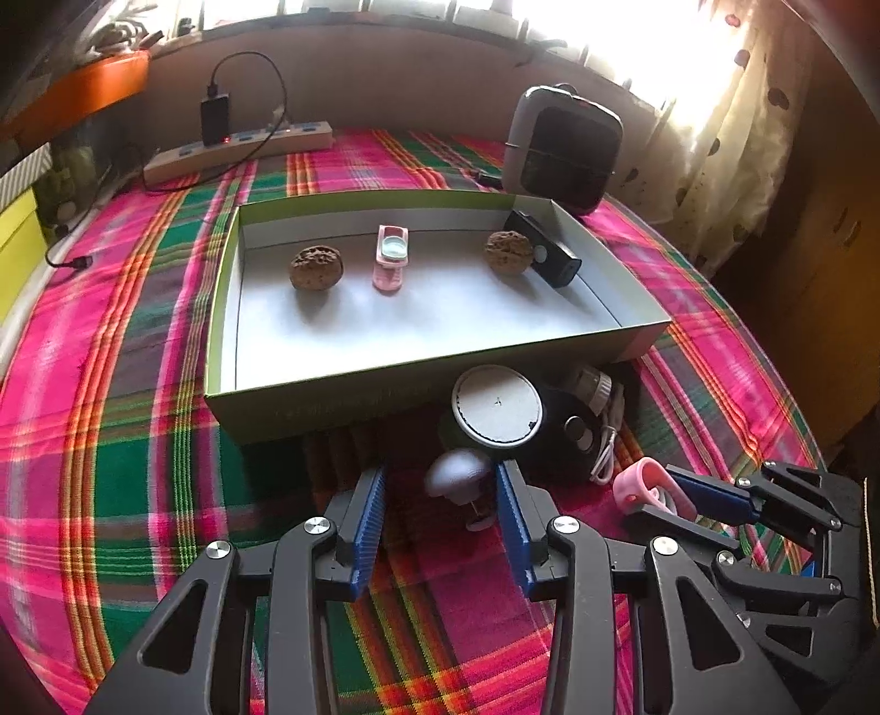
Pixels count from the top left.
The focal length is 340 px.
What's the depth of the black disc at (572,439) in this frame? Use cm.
12.5 centimeters.
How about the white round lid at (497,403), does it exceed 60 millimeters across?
no
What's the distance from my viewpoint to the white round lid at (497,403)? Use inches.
The white round lid at (497,403) sits about 4.7 inches away.
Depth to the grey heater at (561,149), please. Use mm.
Maybe 261 millimeters.
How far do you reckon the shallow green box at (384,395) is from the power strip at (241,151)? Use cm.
Approximately 39.1 centimeters.
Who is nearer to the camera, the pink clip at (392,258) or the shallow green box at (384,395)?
Going with the shallow green box.
